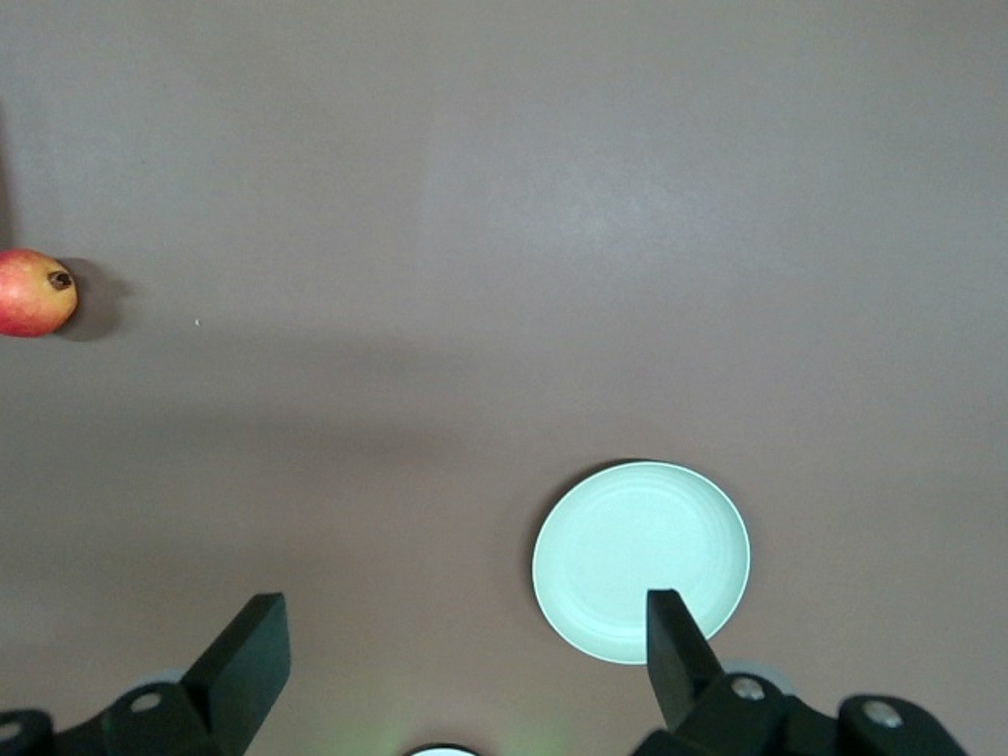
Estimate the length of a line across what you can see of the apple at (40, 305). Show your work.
Actual size ≈ 7.2 cm
Opposite edges: (40, 252), (40, 336)
Size in pixels = 336 - 252 = 84 px
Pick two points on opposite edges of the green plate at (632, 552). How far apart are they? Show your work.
Actual size ≈ 22.5 cm
Opposite edges: (538, 600), (742, 519)
Size in pixels = √((742 - 538)² + (600 - 519)²) = 219 px
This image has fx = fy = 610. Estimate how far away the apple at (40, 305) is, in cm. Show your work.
Distance from the camera = focal length · actual size / size in pixels = 610 · 7.2 / 84 = 52.3 cm
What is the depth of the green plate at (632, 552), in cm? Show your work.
Distance from the camera = focal length · actual size / size in pixels = 610 · 22.5 / 219 = 62.7 cm
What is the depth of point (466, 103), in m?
0.557
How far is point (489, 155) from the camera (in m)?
0.566
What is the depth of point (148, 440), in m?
0.606
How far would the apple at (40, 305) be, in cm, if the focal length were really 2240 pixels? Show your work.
Distance from the camera = focal length · actual size / size in pixels = 2240 · 7.2 / 84 = 192.0 cm
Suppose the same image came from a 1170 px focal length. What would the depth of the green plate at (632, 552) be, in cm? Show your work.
Distance from the camera = focal length · actual size / size in pixels = 1170 · 22.5 / 219 = 120.2 cm
